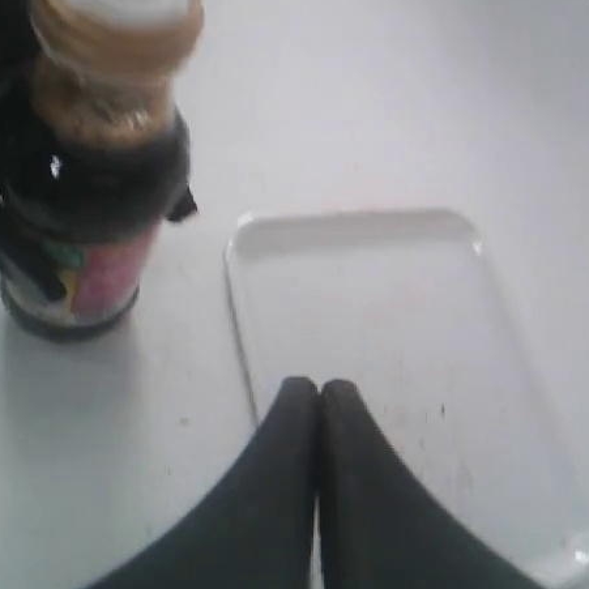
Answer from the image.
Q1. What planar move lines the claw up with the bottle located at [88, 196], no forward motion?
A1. left 0.07 meters; up 0.02 meters

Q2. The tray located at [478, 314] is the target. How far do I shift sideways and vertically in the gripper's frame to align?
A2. right 0.11 meters; down 0.12 meters

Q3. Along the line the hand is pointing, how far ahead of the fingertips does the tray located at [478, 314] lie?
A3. 0.29 meters

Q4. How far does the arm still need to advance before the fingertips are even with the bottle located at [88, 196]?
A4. 0.10 meters

